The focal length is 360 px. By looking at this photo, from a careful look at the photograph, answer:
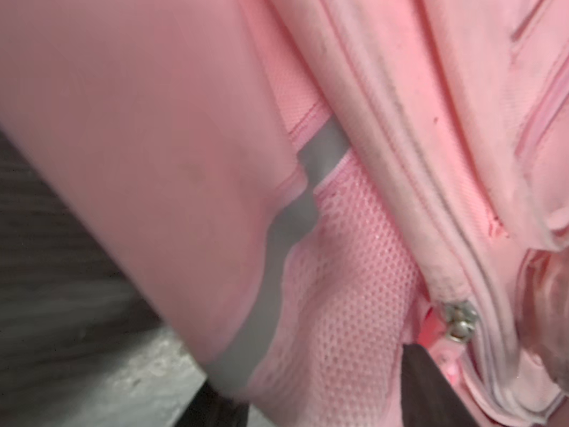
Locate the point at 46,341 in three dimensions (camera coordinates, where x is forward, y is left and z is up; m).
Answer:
(0.095, 0.055, -0.027)

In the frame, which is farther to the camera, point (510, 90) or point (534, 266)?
point (534, 266)

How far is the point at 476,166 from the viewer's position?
0.293 feet

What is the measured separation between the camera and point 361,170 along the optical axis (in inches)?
3.79

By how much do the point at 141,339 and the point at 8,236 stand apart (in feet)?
0.14

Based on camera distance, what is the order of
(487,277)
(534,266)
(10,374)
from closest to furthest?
1. (10,374)
2. (487,277)
3. (534,266)

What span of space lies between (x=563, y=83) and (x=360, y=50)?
82mm

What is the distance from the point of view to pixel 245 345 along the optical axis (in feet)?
0.24

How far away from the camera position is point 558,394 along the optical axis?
217 mm

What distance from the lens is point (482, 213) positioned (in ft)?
0.33

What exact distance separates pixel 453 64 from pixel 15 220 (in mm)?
100

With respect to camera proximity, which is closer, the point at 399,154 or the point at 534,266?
the point at 399,154

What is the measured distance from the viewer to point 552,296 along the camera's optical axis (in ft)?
0.45

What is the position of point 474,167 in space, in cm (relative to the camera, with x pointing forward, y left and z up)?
(9.0, -5.1, 1.2)

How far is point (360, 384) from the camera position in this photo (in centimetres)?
11.0

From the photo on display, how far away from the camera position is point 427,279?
11.4 centimetres

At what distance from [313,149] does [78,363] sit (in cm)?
7.6
